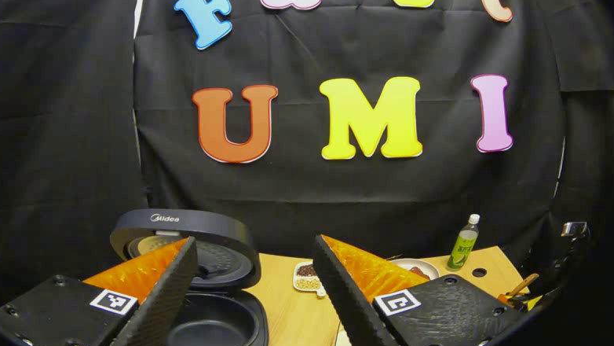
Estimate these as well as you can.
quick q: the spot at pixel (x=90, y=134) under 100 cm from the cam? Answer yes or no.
yes
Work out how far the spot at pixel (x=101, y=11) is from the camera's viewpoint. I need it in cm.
49.9 cm
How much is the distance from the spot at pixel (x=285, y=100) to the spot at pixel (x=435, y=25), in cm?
60.5 cm
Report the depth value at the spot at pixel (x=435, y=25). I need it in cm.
62.4 cm
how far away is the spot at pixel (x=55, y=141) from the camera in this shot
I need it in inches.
19.6 in
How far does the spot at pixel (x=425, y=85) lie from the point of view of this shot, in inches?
27.0 in
